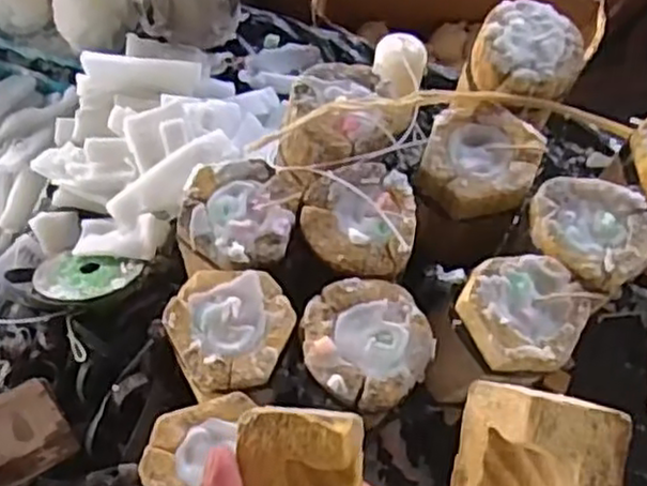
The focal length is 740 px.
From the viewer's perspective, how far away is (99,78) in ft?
2.353

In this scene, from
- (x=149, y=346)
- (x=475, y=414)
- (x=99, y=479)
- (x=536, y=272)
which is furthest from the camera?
(x=149, y=346)

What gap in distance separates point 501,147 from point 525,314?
0.468 feet

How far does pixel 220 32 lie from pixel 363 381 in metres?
0.433

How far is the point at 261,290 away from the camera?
53.7 centimetres

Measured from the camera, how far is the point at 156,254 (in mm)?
652

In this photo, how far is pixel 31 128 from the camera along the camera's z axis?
775 millimetres

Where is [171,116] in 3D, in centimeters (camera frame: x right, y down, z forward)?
(-14.0, -11.5, 68.3)

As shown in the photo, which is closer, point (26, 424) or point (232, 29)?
point (26, 424)

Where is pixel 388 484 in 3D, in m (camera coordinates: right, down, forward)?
(0.055, 0.209, 0.635)

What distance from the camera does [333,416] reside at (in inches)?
13.44

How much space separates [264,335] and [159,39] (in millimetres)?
394

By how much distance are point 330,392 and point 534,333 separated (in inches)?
5.89

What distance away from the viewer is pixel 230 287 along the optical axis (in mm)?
537

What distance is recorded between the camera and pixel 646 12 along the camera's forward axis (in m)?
1.651

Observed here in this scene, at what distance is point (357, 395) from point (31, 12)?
59.5 centimetres

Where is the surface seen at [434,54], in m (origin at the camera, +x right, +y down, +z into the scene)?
(0.179, -0.306, 1.246)

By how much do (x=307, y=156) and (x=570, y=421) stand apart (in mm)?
335

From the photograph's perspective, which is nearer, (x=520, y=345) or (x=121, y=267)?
(x=520, y=345)

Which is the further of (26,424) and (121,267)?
(121,267)

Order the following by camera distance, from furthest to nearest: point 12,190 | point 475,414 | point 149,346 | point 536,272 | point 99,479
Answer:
point 12,190 → point 149,346 → point 536,272 → point 99,479 → point 475,414

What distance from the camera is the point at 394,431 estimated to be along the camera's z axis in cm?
64.8

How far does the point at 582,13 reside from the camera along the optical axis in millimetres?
1102
